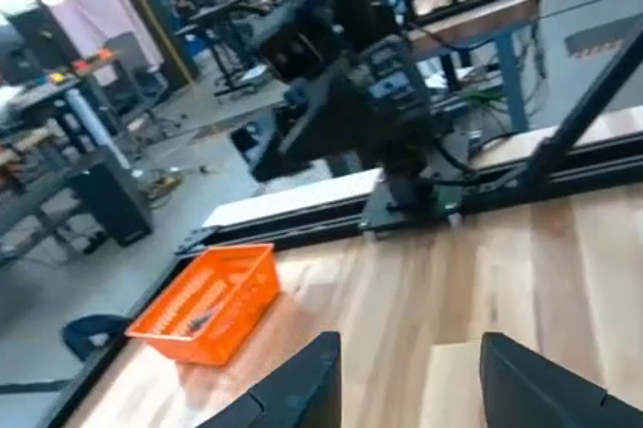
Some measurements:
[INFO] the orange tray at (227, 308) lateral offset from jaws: Left 16.3 cm.
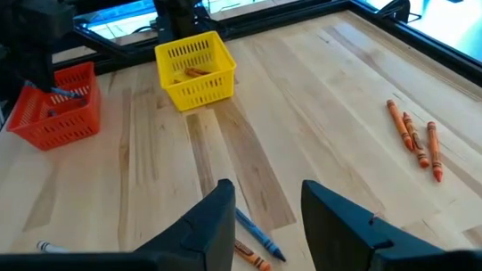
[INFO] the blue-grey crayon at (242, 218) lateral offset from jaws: Left 1.4 cm.
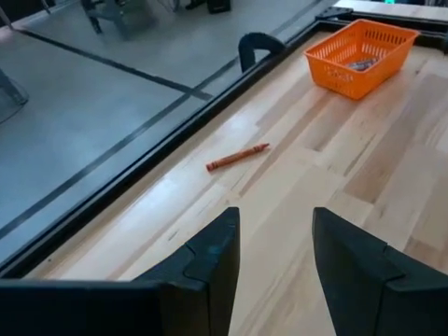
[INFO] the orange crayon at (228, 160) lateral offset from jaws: Left 4.3 cm.
